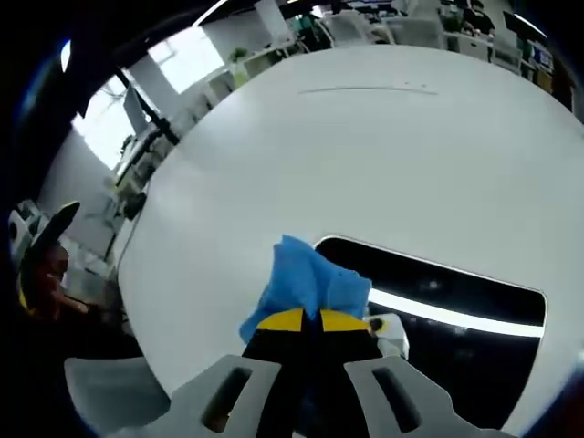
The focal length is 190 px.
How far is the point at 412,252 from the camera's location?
12.8cm

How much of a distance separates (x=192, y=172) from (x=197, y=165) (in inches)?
0.69

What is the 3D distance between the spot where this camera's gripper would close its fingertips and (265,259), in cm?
6.7

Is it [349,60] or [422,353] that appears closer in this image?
[422,353]

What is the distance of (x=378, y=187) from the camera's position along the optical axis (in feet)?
0.551

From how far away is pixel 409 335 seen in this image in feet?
0.316

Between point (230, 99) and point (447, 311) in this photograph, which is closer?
point (447, 311)

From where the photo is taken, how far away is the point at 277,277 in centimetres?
12.5

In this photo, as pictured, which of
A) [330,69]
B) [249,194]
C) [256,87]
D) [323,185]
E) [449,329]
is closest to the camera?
[449,329]

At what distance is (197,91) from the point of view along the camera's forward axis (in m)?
3.517

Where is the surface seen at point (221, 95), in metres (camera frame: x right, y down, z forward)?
(-1.949, -3.084, 3.576)

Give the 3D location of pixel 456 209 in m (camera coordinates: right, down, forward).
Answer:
(0.134, -0.012, 0.128)

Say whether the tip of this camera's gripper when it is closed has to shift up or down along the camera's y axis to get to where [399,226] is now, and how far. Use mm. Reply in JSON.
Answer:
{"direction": "up", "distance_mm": 53}

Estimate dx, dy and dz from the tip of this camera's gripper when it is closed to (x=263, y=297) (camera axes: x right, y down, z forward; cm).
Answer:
(-3.9, -0.4, -0.2)

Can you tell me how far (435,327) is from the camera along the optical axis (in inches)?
3.59

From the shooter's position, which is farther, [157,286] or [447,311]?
[157,286]

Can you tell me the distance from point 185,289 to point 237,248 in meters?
0.088

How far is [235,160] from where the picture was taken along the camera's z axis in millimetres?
287

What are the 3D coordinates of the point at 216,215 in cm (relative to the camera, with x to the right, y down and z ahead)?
(-11.0, -1.0, 23.0)

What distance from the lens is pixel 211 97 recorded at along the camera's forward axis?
3.619 metres

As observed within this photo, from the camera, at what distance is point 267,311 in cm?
11.7

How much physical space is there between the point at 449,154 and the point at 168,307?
1.242 feet

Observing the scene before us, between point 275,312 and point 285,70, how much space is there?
0.798 meters

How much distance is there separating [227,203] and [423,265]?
0.224 metres

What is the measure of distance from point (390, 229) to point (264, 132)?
0.265m

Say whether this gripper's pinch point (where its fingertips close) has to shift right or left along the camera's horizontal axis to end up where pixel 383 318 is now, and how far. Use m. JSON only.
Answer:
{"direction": "right", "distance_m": 0.042}

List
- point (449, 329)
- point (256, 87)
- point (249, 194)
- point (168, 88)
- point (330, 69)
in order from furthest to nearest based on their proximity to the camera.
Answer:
point (168, 88) > point (256, 87) > point (330, 69) > point (249, 194) > point (449, 329)
